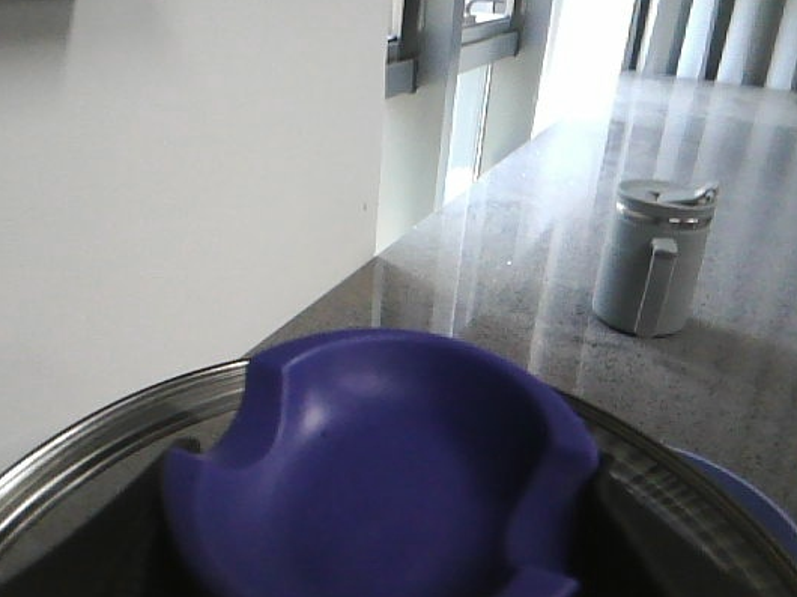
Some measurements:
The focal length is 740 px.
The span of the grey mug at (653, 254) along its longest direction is 14 centimetres.
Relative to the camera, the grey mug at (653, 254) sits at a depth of 63 centimetres.
